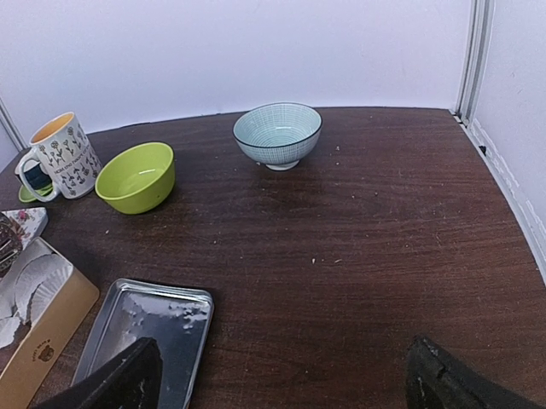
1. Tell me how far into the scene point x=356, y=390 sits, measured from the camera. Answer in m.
Its depth is about 0.180 m.
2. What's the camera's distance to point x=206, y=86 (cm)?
That's 51.5 cm.
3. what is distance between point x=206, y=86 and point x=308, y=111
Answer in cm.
My estimate is 25.1 cm.
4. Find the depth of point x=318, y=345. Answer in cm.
Around 21.2 cm.
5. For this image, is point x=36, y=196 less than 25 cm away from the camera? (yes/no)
No.
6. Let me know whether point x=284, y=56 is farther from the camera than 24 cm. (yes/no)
Yes.
